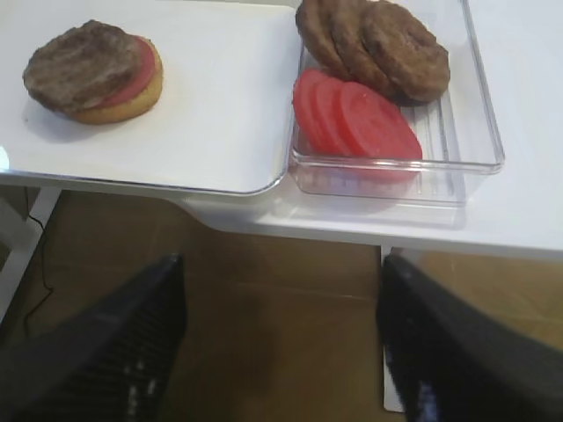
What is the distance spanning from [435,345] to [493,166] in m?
0.21

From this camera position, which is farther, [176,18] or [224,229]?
[176,18]

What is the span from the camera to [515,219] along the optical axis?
0.990 ft

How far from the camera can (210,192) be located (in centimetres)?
28.7

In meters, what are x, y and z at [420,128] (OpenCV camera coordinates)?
(0.110, -0.055, 0.346)

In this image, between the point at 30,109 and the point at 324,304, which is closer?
the point at 30,109

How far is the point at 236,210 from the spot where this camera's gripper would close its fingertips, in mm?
188

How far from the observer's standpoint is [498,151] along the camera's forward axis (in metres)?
0.27

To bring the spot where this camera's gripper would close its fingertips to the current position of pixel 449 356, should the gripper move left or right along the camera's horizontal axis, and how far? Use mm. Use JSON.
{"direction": "right", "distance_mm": 30}

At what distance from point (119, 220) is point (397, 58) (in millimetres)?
1054

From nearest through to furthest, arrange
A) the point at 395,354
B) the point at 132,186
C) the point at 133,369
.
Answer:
the point at 133,369 → the point at 395,354 → the point at 132,186

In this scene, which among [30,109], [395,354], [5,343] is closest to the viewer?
[395,354]

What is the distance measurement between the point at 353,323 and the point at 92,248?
0.71 metres

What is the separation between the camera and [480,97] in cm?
30.6

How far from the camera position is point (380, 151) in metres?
0.29

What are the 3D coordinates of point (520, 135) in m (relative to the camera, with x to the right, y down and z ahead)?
(0.187, -0.049, 0.342)

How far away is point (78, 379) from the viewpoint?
62 millimetres

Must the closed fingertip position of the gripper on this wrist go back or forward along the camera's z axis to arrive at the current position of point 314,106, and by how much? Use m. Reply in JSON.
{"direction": "forward", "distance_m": 0.160}

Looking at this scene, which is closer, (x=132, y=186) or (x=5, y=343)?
(x=132, y=186)

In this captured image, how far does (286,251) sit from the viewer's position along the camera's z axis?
1.16 meters

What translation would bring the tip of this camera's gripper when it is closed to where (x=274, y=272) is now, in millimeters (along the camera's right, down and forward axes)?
(-26, 170, 1000)

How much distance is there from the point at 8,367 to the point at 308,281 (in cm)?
106.8

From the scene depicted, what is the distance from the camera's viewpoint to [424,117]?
1.154 feet

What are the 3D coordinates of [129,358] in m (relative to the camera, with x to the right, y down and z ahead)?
(-0.029, 0.031, 0.082)

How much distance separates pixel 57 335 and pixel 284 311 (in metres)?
1.02

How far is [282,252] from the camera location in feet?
3.78

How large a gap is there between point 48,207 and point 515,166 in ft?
3.91
